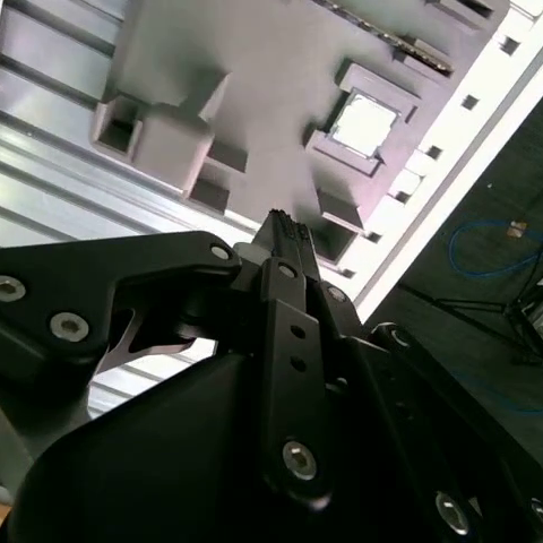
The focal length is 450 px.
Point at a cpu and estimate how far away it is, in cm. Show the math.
Position in the image: (363, 122)
Edges: (341, 111), (384, 137)
Size in pixels = sqrt((384 - 341)^2 + (137 - 111)^2) = 50 px
Physical size: about 3.5 cm
Depth = focal length * physical size / size in pixels = 450 * 3.5 / 50 = 31.5 cm
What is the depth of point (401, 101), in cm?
29.7
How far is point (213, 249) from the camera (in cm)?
11.7
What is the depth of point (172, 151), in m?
0.189
